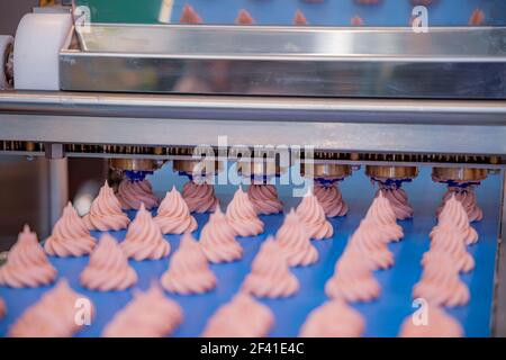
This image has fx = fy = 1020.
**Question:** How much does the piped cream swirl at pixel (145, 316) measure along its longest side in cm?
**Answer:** ~5.0 cm

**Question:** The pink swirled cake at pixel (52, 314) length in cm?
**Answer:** ~5.2 cm

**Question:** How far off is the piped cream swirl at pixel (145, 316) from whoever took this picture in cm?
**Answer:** ~62.9 cm

